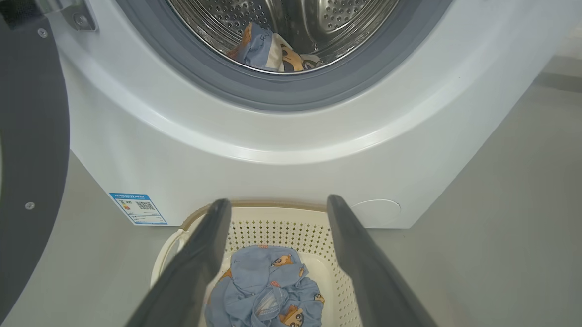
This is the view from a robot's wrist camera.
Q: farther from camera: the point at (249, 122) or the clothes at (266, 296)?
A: That would be the clothes at (266, 296).
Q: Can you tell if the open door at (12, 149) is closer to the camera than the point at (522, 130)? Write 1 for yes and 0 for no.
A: 1
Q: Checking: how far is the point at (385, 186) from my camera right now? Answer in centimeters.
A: 39.3 centimeters, roughly.
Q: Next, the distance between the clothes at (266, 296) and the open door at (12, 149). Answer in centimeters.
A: About 35.7 centimeters, straight-line.
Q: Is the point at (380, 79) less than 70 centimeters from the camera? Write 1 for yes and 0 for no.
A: 1
